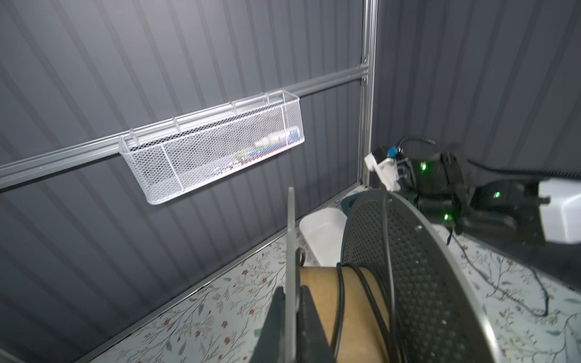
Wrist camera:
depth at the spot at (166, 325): 56.4 centimetres
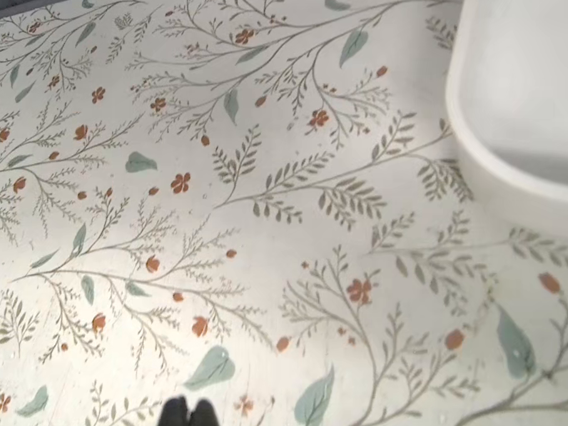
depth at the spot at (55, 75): 39.4 centimetres
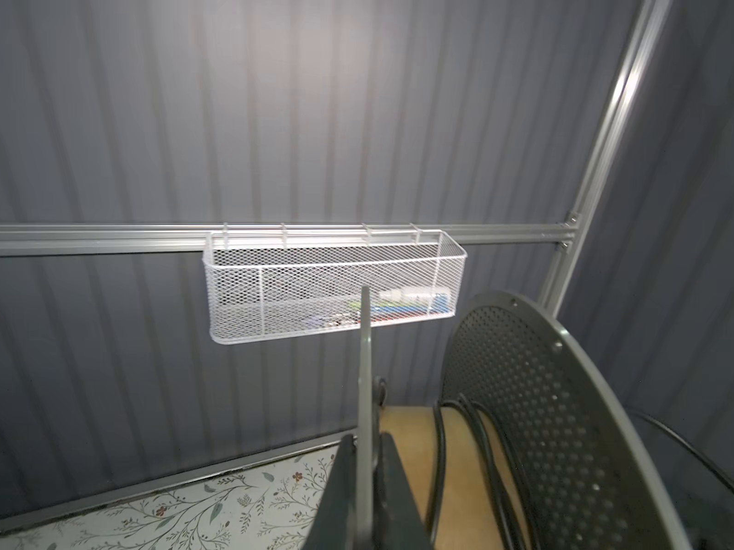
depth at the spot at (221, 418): 61.2 centimetres
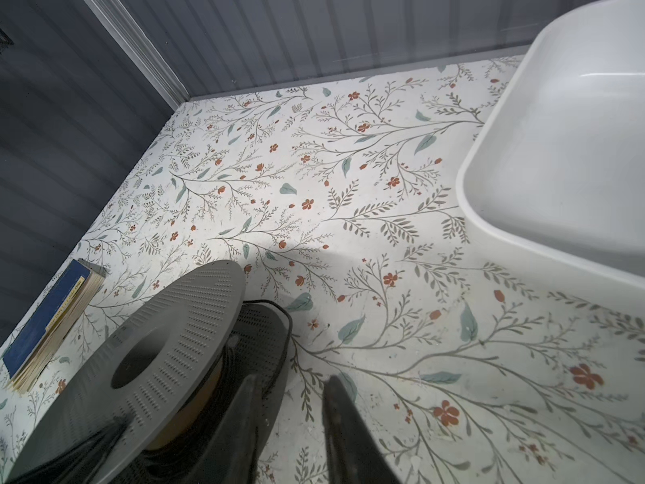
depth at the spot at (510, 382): 21.1 centimetres
